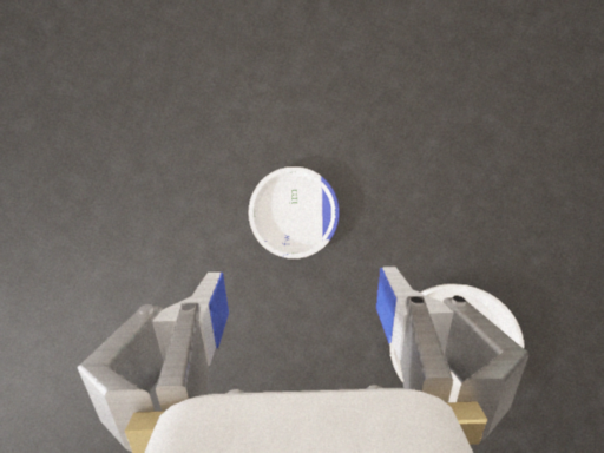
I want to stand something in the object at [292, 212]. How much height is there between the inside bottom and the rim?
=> 0.9 cm
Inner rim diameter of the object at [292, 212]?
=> 6.4 cm
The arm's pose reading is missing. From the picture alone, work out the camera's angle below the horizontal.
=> 82 degrees
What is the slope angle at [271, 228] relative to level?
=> 0 degrees
